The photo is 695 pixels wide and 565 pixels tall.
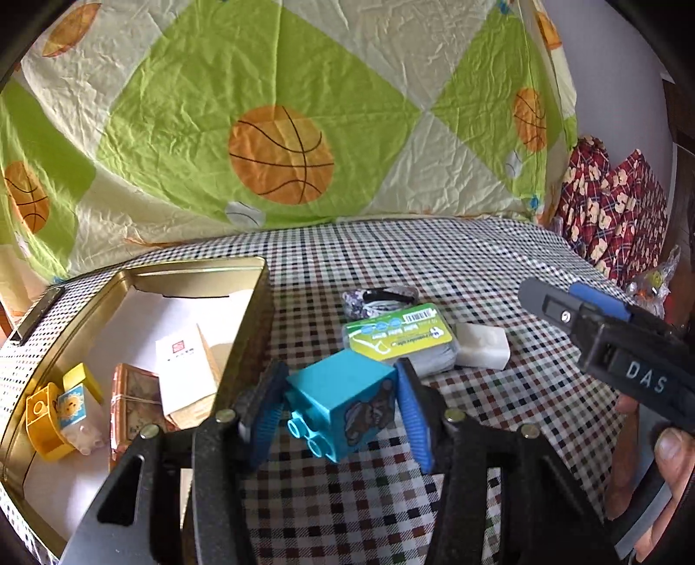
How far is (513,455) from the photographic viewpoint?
56mm

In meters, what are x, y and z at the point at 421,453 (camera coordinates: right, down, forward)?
(0.026, 0.049, 0.070)

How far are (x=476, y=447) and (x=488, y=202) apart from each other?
55.2 cm

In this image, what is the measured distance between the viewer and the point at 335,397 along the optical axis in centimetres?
9.2

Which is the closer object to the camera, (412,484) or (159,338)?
(412,484)

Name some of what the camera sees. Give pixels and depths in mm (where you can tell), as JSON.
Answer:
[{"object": "brown box", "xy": [130, 400], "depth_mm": 116}, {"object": "open gold tin", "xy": [256, 313], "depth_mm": 193}, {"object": "teal toy block", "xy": [343, 400], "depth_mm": 90}, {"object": "white card box", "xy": [183, 370], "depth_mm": 150}, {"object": "yellow block", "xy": [44, 417]}]

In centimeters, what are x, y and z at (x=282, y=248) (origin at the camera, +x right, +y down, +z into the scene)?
(-8.2, -6.9, 36.7)

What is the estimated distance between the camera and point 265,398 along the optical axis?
0.285 ft

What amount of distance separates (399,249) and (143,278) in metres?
0.34

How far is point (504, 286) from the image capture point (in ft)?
0.95

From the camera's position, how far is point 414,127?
358 mm

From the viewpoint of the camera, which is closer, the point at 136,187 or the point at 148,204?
the point at 136,187

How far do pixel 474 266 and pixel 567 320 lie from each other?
0.844 ft

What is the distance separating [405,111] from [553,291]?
0.38 metres

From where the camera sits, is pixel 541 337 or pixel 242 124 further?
pixel 242 124

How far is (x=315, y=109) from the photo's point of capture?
0.31 m

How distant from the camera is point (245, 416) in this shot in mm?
76

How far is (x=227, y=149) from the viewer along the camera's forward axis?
0.31 m
